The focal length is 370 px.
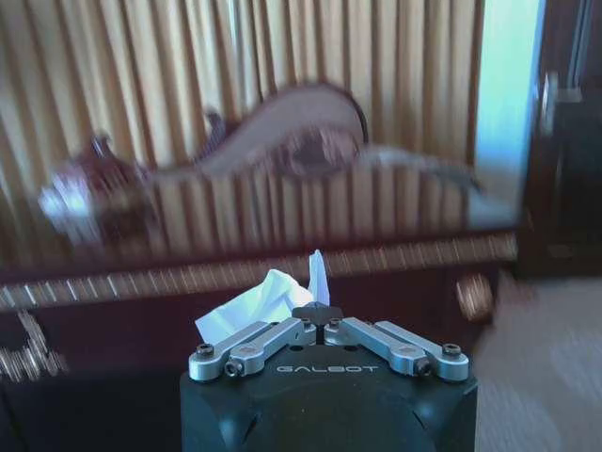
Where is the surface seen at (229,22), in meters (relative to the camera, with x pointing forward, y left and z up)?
(2.226, 0.414, 1.256)

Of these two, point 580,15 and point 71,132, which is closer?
point 580,15

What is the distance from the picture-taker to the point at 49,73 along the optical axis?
2212 mm

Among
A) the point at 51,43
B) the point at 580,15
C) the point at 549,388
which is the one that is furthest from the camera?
the point at 51,43

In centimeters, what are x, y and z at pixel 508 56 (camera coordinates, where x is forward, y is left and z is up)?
(185.5, -107.4, 87.2)

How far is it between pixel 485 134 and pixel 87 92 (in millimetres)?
2418

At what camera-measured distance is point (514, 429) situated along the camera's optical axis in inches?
42.64

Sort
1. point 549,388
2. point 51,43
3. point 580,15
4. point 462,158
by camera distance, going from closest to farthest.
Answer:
point 549,388 < point 580,15 < point 51,43 < point 462,158

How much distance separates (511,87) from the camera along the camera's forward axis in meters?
1.850

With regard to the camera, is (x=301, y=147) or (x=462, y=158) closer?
(x=301, y=147)

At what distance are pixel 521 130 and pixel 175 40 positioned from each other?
2.006 meters

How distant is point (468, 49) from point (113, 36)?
2.255 m

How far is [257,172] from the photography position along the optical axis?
170.8 centimetres

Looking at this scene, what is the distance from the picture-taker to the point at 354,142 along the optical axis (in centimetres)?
174.7

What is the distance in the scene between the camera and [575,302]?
169.4cm

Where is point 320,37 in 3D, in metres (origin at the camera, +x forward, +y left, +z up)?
(2.344, -0.148, 1.224)

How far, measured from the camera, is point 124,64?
7.330ft

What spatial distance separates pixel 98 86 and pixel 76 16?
0.387m

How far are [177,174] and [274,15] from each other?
1.225 metres

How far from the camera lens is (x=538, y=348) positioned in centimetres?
141.6

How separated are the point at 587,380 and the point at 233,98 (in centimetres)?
223.7

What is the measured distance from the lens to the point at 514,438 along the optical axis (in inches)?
41.57

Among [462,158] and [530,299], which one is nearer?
[530,299]
